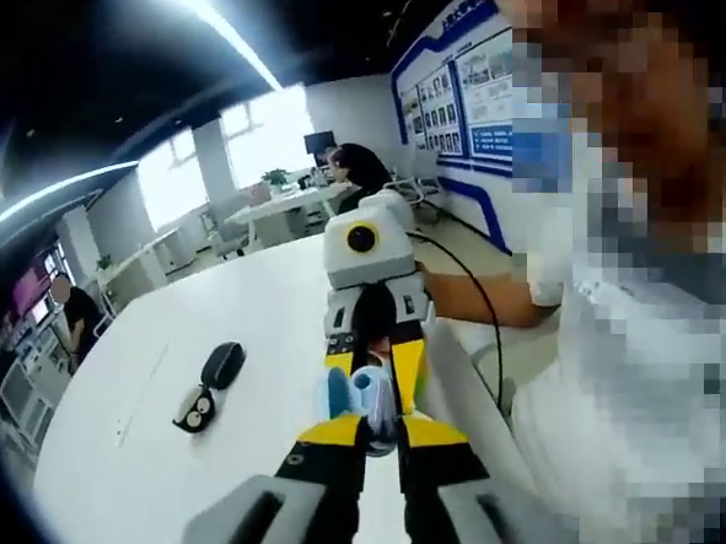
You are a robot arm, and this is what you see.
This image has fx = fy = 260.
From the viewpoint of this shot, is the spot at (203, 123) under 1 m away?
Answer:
No.
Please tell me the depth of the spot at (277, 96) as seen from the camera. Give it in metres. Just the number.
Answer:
3.6
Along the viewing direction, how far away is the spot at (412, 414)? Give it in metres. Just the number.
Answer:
0.1
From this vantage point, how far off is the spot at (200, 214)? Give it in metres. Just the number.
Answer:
4.1
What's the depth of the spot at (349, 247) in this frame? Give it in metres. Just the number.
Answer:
0.2
